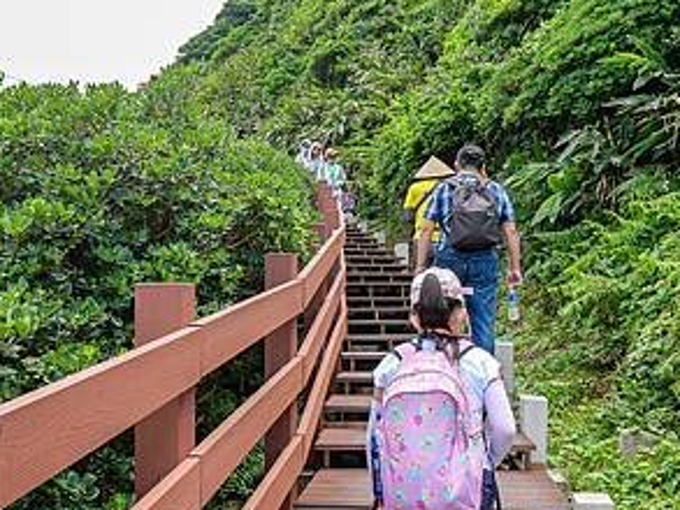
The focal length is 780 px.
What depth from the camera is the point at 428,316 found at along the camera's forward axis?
8.26 feet

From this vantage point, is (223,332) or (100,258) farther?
(100,258)

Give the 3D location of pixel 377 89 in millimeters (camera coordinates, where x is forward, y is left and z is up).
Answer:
(18889, -907, 3891)

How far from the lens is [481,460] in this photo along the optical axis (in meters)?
2.37

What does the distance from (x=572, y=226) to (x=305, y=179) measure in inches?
188

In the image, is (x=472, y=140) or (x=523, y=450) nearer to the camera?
(x=523, y=450)

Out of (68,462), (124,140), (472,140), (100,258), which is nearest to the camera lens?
(68,462)

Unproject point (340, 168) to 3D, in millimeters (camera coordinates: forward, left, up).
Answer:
(15334, -20, 1654)

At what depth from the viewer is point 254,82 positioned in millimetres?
27981

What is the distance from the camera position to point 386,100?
59.5ft

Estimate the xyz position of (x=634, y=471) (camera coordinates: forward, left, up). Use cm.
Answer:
(404, -158, -116)

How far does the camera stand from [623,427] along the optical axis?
461cm

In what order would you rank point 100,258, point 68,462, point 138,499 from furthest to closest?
point 100,258, point 138,499, point 68,462

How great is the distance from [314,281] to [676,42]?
14.1ft

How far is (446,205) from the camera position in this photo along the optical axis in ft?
16.4

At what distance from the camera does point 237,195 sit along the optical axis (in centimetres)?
435

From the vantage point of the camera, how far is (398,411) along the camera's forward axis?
2.34 metres

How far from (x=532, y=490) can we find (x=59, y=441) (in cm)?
277

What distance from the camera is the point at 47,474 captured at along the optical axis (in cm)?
157

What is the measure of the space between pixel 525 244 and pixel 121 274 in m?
5.22

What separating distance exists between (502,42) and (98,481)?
9385 millimetres

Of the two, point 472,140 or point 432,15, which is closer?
point 472,140

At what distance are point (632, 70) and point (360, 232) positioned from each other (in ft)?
25.4
